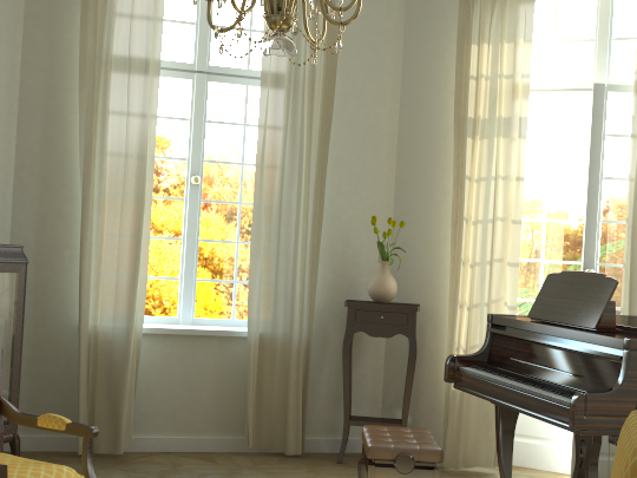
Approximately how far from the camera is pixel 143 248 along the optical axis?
278 inches

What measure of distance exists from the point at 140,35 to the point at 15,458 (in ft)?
12.0

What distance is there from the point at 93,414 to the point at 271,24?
416 centimetres

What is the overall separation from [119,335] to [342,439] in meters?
1.69

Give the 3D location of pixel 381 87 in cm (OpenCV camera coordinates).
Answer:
(46, -111, 768)

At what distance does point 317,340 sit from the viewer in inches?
298

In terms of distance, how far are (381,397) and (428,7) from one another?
2.87m

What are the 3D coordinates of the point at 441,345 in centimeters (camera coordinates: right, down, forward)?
(88, 76, 748)

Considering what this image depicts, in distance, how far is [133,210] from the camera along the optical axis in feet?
22.9

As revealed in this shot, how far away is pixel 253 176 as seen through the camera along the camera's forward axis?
7.76m

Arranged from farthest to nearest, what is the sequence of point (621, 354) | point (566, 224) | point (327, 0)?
point (566, 224) > point (621, 354) > point (327, 0)

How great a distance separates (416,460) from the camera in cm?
496

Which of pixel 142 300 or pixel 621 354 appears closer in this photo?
pixel 621 354

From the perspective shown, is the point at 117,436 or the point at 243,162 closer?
the point at 117,436

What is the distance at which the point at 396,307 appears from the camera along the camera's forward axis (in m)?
7.19

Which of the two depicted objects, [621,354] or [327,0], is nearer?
[327,0]

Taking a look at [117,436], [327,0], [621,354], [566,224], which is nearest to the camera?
[327,0]

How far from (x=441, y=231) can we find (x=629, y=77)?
168 centimetres

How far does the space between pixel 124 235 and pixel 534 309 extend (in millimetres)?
2816

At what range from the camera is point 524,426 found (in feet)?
24.5

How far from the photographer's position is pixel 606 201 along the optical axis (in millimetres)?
7003

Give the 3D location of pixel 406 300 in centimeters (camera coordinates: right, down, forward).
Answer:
(64, 45, 763)

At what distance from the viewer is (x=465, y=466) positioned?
722cm
